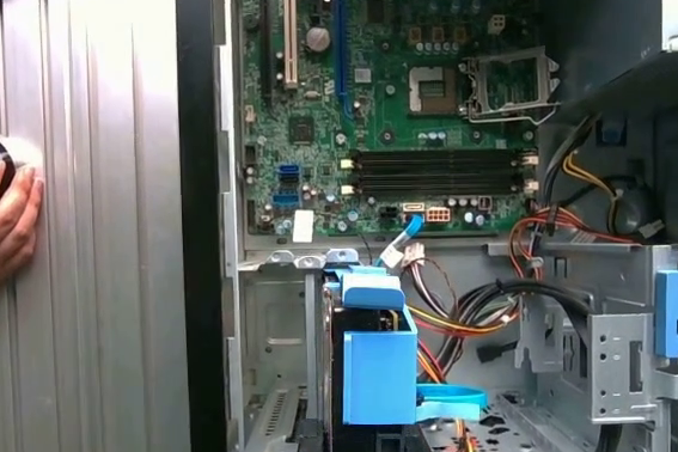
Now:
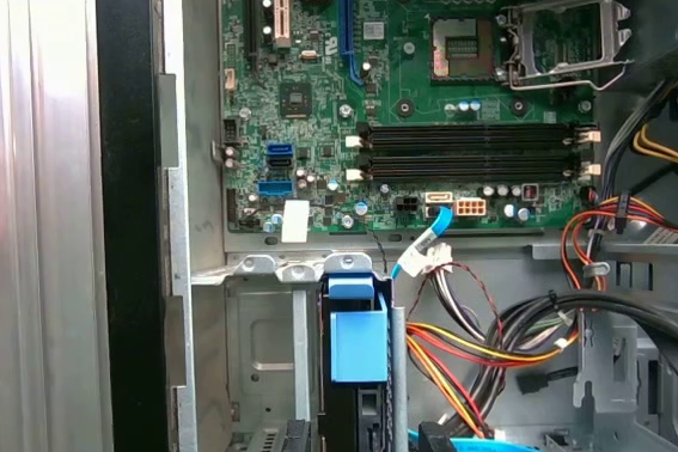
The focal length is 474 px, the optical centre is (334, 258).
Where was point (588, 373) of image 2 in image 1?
[526, 341]
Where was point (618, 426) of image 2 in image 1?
[553, 385]
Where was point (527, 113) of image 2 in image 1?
[483, 140]
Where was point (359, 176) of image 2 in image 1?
[351, 190]
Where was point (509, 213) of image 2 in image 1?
[469, 219]
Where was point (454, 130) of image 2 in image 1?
[426, 154]
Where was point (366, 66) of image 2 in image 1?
[356, 104]
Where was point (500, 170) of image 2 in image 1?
[461, 185]
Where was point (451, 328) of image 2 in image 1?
[422, 307]
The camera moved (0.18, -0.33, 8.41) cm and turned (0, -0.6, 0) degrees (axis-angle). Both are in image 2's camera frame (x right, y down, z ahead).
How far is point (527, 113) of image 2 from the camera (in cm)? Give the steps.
Same point in image 1: (483, 140)
Lens distortion: small
Without the rotation = (483, 140) rotated by (0, 0.6, 0) degrees = (488, 140)
Disparity in x = 488 - 527 = -39 px
Pixels from centre = 488 - 334 = 154 px
Depth = (focal length × move right - pixels from centre × move ahead) / disparity = (474 × 0.18 - 154 × 8.41) / (-39) = (85.32 - 1295.14) / (-39) = -1209.82 / (-39) = 31.0 cm
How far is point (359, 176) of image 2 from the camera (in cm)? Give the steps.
Same point in image 1: (351, 190)
Lens distortion: small
Without the rotation = (351, 190) rotated by (0, 0.6, 0) degrees = (356, 190)
Disparity in y = 190 - 176 = 14 px
Pixels from centre = 190 - 258 = -68 px
Depth = (focal length × move down - pixels from centre × move ahead) / disparity = (474 × (-0.33) - (-68) × 8.41) / 14 = (-156.42 - (-571.88)) / 14 = 415.46 / 14 = 29.7 cm
